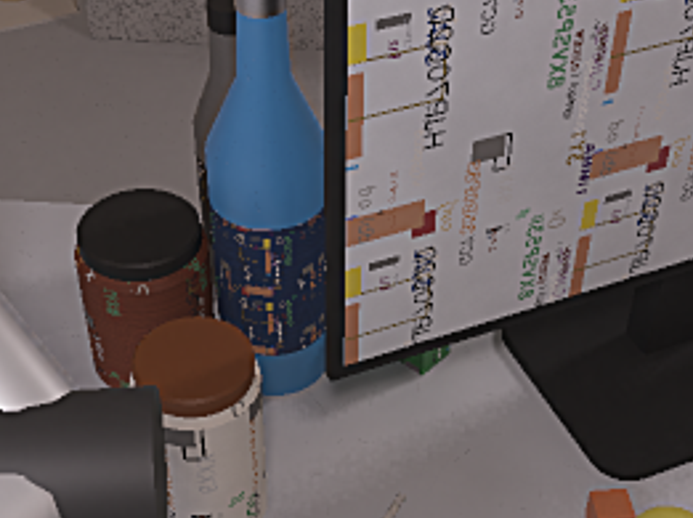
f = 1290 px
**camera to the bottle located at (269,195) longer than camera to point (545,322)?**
no

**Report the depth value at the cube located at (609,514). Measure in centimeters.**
The cube located at (609,514) sits about 79.1 centimeters away.

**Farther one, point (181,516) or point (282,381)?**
Point (282,381), by depth.

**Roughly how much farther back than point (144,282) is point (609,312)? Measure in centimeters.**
The gap is 12.6 centimeters.

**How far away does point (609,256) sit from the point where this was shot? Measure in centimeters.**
The depth is 81.0 centimeters.

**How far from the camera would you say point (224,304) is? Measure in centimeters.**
Close to 85.9 centimeters.

